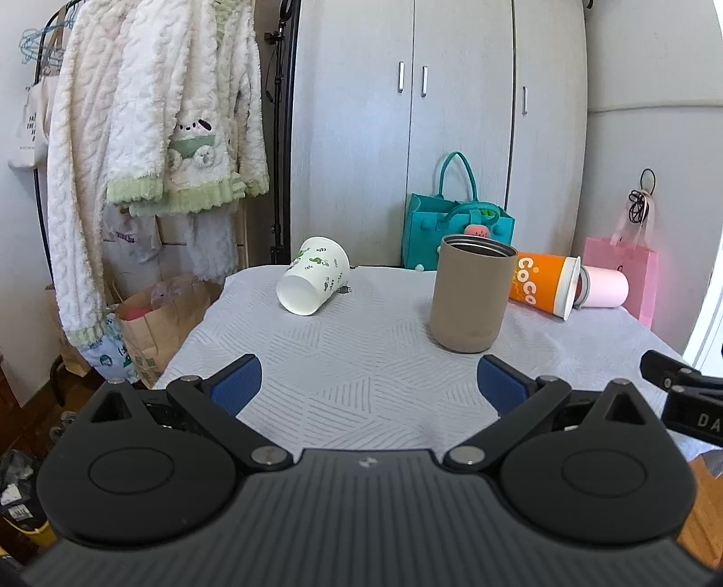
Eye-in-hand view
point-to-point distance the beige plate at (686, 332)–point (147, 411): not visible
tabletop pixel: (362, 361)
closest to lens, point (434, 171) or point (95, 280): point (95, 280)
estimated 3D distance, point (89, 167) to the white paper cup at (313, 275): 69.3 cm
